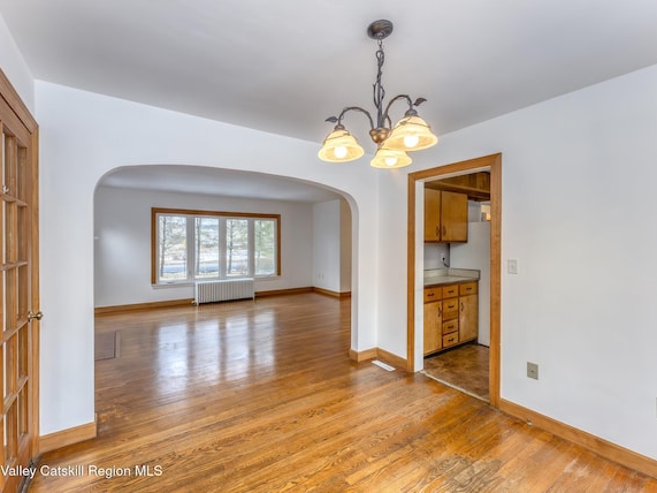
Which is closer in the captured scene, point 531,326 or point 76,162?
point 76,162

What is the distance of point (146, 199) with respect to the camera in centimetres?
622

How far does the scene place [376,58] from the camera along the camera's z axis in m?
1.77

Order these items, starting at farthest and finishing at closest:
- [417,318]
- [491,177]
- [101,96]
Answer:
[417,318], [491,177], [101,96]

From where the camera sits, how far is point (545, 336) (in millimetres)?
2440

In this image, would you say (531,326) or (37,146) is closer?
(37,146)

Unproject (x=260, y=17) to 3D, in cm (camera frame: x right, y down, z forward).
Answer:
(-32, -105, 146)

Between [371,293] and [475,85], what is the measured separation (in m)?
2.33

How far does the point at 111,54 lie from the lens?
1.72m

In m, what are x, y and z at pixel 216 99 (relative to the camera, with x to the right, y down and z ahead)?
(-0.81, -1.06, 2.28)

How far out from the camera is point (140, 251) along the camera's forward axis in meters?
6.20

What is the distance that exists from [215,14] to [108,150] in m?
1.33

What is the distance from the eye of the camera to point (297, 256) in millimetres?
8207

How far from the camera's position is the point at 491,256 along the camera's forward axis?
8.96 feet

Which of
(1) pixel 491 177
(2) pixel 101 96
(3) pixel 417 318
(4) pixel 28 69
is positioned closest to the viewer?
(4) pixel 28 69

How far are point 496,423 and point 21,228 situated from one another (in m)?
3.42

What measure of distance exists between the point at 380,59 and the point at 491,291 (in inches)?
79.2

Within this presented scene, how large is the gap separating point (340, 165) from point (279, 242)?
4.72 metres

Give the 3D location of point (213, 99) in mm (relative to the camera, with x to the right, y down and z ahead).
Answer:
(-837, -1062, 2281)

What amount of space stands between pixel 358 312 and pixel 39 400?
110 inches

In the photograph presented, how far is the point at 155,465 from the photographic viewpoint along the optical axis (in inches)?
75.6

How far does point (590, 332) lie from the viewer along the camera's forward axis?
2232 mm

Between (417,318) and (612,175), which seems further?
(417,318)
